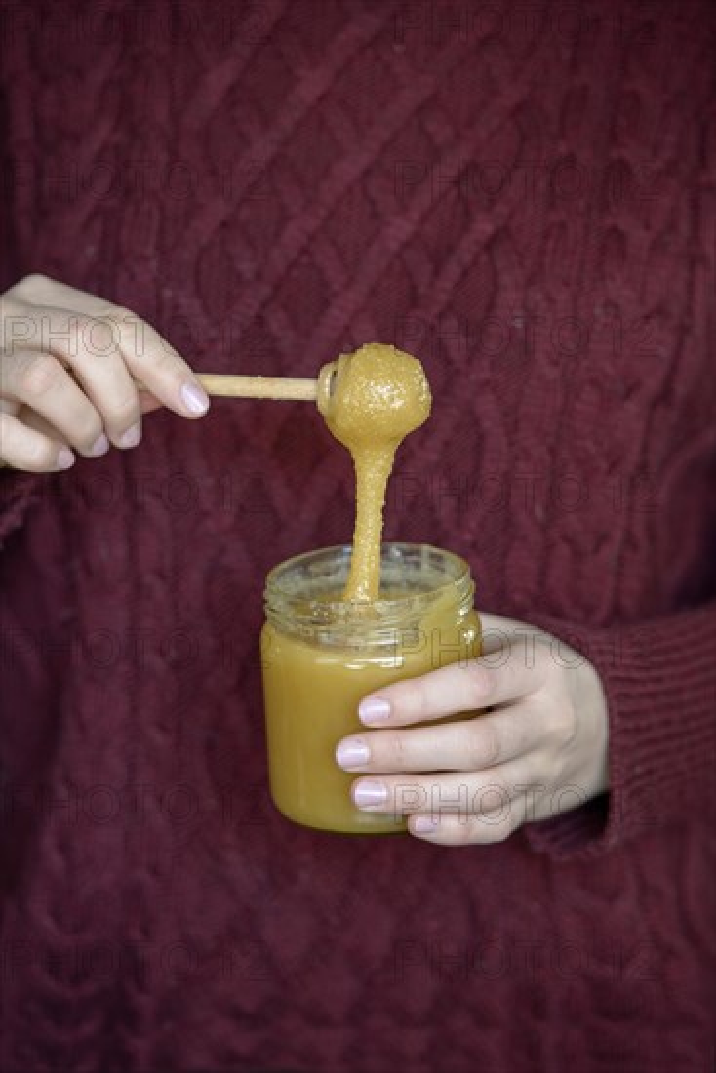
In reality, the jar of honey at <350, 664> is 78 mm wide.
The estimate for the length of the jar of honey at <350, 664> is 111 mm.
The scene depth at the jar of honey at <350, 664> is 690 mm.
In the real world, the longest dimension of the jar rim at <375, 609> is about 78 mm.
For the honey dipper head at <373, 395>, the width is 36 mm.
